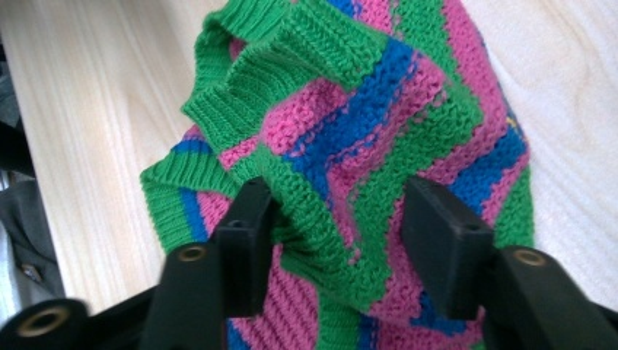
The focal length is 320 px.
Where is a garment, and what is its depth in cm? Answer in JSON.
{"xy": [346, 101], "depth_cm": 8.5}
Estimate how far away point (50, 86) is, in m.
0.19
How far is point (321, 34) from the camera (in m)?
0.08
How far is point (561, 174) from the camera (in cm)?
12.0
